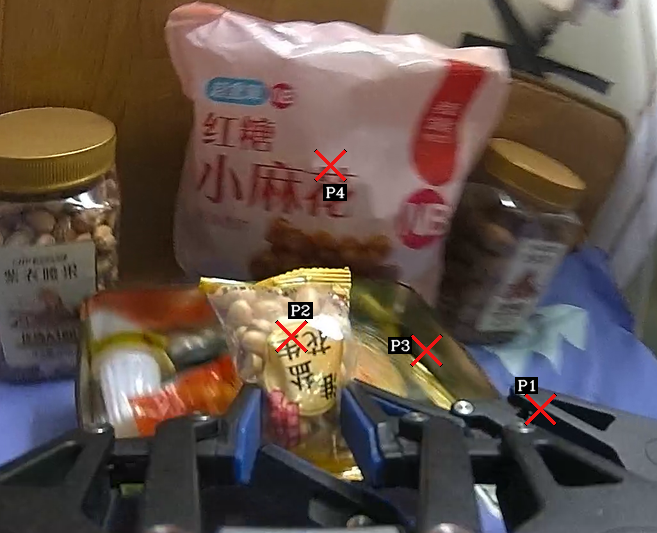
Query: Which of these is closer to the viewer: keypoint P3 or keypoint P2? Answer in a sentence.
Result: In this photo, of keypoint P3 and keypoint P2, the one closer to the camera is keypoint P2.
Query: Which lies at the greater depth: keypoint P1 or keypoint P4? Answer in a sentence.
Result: As for keypoint P1 and keypoint P4, the farther away is keypoint P4.
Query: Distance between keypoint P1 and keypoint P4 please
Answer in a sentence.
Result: In the real scene, keypoint P1 and keypoint P4 are separated by 7.3 inches, point to point.
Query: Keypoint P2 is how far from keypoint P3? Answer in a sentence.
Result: Measured point to point, keypoint P3 and keypoint P2 are 6.3 inches apart.
